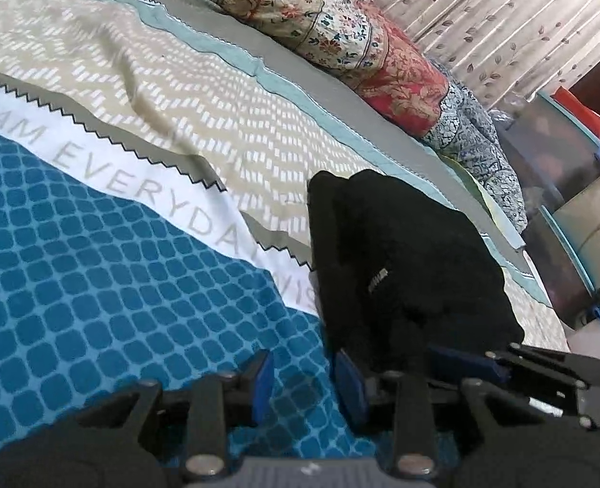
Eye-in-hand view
> Kindly provide the distance between pixel (208, 410) and pixel (292, 381). Report lengths in centimeters. Use a full sentence.
Measured point to point, pixel (208, 410) and pixel (292, 381) are 9.1 cm apart.
> What distance separates pixel (134, 73) from the camera, in centimeters? Use a full sentence.
Pixel (134, 73) is at a depth of 22.6 cm.
> If I drew a straight line from pixel (292, 115) to pixel (134, 73), how long would it be, in centimeters? Use a full sentence.
A straight line from pixel (292, 115) to pixel (134, 73) would be 21.6 cm long.
> Tell me the distance from the camera to pixel (208, 410). Report lengths in centimeters. Use a full sentence.
The distance between the lens and pixel (208, 410) is 7.5 cm.
> Compute the depth of pixel (77, 385) in camera coordinates. Report lengths in centimeters. Use a full sentence.
Pixel (77, 385) sits 9.5 cm from the camera.
> So how far away from us is pixel (496, 213) in this picture, in centimeters? Use a full sentence.
Pixel (496, 213) appears at a camera distance of 86.9 cm.
